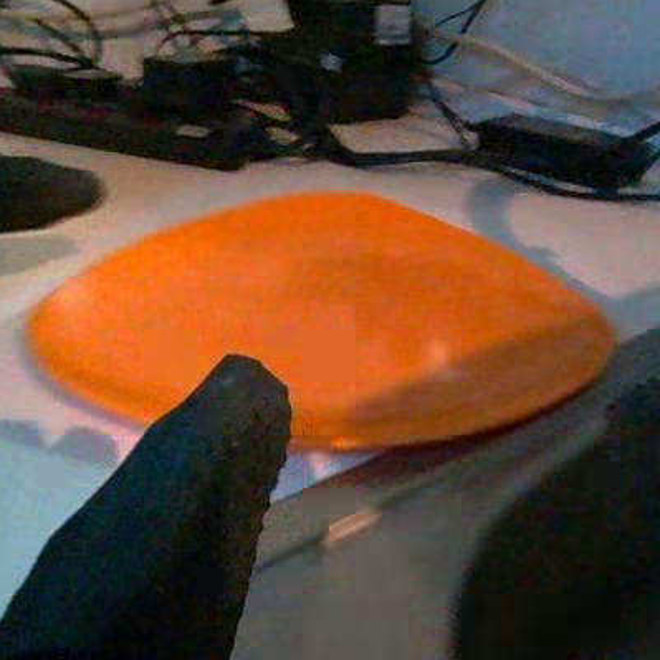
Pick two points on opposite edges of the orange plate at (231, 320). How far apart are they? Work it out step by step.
Real size ~ 22.7 cm
Edge pixels: (30, 320), (604, 320)
Apparent size = 604 - 30 = 574 px
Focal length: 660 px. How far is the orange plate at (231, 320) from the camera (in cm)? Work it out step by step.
Distance = focal length * real size / apparent size = 660 * 22.7 / 574 = 26.1 cm
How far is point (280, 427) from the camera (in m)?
0.099
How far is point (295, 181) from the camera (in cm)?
45.8
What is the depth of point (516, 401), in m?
0.228
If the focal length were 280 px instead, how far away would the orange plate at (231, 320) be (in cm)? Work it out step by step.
Distance = focal length * real size / apparent size = 280 * 22.7 / 574 = 11.1 cm
